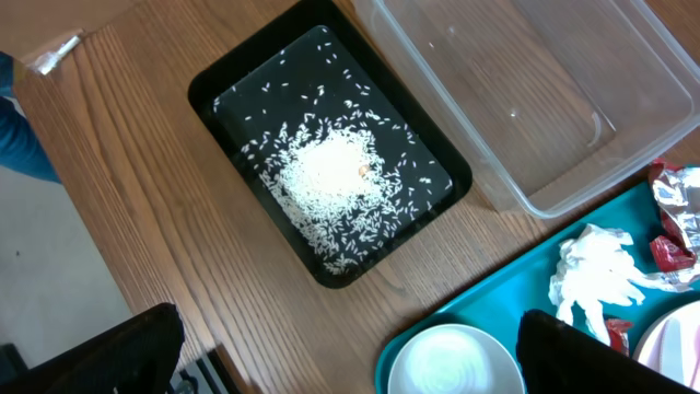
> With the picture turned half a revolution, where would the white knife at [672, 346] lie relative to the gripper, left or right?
Left
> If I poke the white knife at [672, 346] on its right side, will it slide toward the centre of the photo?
Yes
